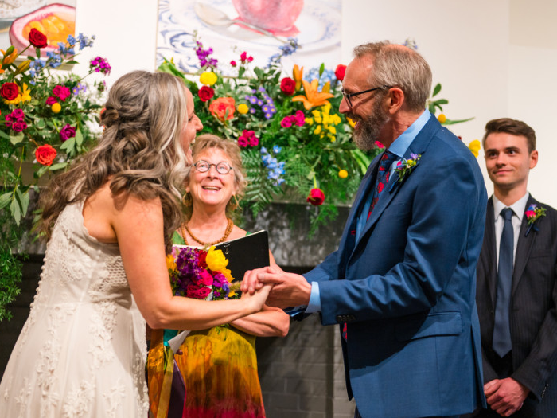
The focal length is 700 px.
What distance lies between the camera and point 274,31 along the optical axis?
3.94m

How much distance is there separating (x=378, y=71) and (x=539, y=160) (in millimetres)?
3334

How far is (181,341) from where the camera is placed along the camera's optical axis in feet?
9.02

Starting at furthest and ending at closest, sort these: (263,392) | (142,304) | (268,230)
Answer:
(263,392), (268,230), (142,304)

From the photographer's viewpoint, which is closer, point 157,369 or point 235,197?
point 157,369

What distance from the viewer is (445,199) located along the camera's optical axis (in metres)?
1.92

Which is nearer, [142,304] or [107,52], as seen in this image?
[142,304]

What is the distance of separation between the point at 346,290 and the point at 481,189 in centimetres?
52

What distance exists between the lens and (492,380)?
2.79m

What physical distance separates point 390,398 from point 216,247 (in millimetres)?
817

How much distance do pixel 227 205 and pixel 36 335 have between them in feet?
4.96

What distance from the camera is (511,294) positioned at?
2963 millimetres

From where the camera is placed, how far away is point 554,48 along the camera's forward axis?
5310 mm

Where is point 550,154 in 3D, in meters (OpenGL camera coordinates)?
(2.00, 0.40, -5.17)

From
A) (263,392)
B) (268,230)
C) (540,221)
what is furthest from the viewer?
(263,392)

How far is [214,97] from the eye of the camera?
3472 millimetres

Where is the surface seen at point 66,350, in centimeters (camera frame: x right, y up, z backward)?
(-55, -37, -182)

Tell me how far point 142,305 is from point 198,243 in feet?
3.67

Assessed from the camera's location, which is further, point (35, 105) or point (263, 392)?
point (263, 392)

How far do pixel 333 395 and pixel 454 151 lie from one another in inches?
92.3

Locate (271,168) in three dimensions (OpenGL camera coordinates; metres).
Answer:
(-0.03, 0.19, -3.37)

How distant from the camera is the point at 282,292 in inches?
82.1

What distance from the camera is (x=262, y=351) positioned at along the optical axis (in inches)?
173
